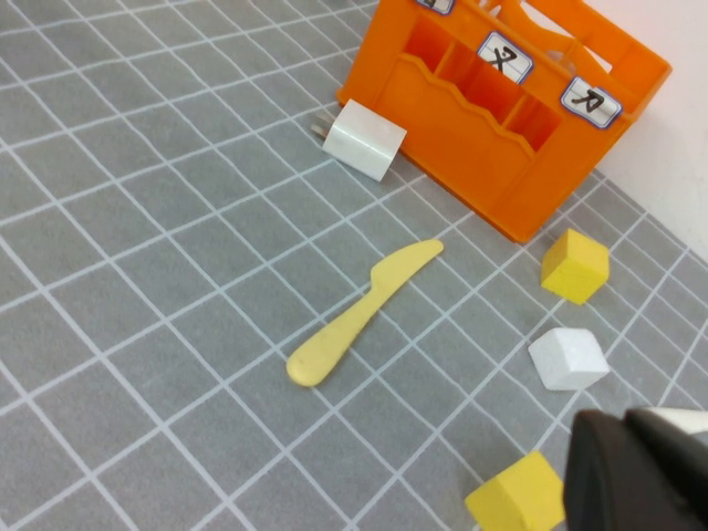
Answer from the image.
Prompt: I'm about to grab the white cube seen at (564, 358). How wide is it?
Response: 42 millimeters

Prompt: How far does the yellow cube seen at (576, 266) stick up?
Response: 35 millimeters

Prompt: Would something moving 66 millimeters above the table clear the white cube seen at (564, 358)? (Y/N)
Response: Y

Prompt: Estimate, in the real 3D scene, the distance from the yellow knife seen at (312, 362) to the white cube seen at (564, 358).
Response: 162 millimeters

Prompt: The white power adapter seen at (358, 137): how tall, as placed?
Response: 27 millimeters

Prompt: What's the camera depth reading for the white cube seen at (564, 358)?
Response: 415 millimeters

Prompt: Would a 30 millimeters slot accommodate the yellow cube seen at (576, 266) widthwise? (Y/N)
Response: N

